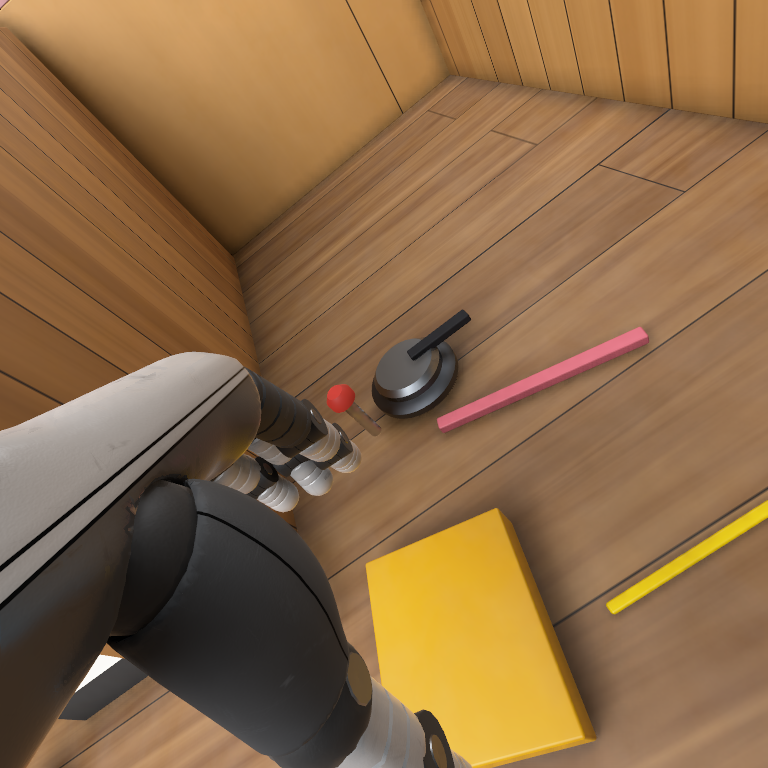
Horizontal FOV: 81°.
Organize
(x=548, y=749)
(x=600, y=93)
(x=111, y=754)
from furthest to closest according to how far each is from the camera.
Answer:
(x=600, y=93) > (x=111, y=754) > (x=548, y=749)

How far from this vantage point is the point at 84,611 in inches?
2.86

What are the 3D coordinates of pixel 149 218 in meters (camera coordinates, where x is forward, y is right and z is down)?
(0.708, -0.372, -0.262)

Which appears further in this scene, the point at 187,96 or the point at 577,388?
the point at 187,96

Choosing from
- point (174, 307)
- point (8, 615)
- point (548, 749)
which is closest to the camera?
point (8, 615)

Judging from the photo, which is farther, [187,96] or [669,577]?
[187,96]

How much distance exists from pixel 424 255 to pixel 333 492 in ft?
1.181

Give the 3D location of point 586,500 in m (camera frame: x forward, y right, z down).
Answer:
(0.340, 0.154, 0.089)

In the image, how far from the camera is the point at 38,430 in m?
0.085

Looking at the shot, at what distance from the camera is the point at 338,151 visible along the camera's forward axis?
3.290 feet

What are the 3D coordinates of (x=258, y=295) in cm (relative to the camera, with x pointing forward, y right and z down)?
(85.7, -24.1, -17.0)

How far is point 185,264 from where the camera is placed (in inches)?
28.10

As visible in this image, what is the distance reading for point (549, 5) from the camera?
60.3 centimetres

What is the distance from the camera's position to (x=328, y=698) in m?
0.109

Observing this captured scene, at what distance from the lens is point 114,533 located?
0.265 feet

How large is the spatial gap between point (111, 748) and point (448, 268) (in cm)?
64.1

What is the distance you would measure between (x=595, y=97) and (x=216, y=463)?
0.759 metres

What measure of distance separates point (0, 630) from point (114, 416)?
0.046m

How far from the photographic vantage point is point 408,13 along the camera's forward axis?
89.7 centimetres

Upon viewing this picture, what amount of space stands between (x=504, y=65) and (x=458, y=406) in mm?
684

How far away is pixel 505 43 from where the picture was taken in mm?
741

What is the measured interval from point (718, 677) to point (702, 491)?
0.110 m

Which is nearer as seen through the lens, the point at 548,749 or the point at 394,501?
the point at 548,749
